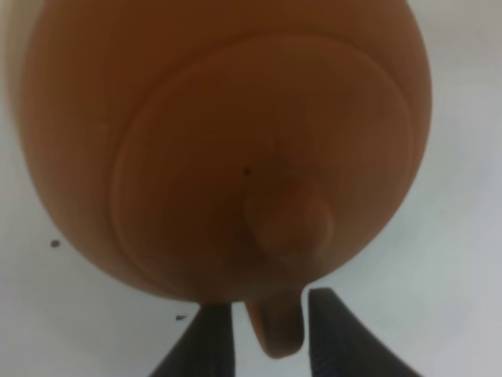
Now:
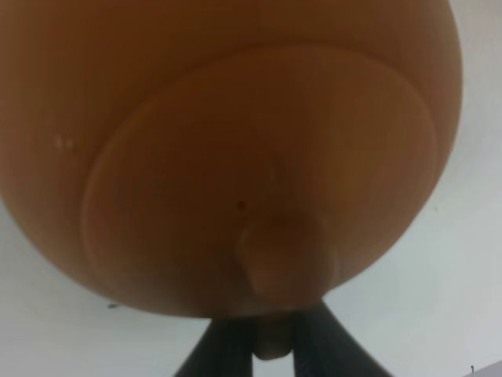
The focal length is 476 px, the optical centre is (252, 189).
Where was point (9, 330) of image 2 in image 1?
[93, 363]
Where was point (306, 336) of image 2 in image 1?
on the gripper
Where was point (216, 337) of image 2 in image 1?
on the gripper
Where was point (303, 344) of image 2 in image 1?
on the gripper
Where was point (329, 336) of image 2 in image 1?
on the gripper
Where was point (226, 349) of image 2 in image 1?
on the gripper
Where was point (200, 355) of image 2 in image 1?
on the gripper
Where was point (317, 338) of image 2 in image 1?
on the gripper
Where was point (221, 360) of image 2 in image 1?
on the gripper
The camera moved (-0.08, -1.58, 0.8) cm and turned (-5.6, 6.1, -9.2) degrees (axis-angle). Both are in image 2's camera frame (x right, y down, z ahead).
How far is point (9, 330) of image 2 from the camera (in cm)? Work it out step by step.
Match in image 1: (93, 363)
Lens distortion: small
With the camera's turn undone = (93, 363) rotated by (5.6, -6.1, 9.2) degrees = (17, 287)
Disparity in y = 287 − 330 = -43 px
Pixels from centre = 287 − 189 = 98 px
Depth = (focal length × move down − pixels from centre × move ahead) / disparity = (476 × (-1.58) − 98 × 0.8) / (-43) = (-752.08 − 78.4) / (-43) = -830.48 / (-43) = 19.3 cm
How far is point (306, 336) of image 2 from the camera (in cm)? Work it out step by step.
Match in image 1: it moves with the camera, so can't triangulate
Depth ≈ 9.7 cm
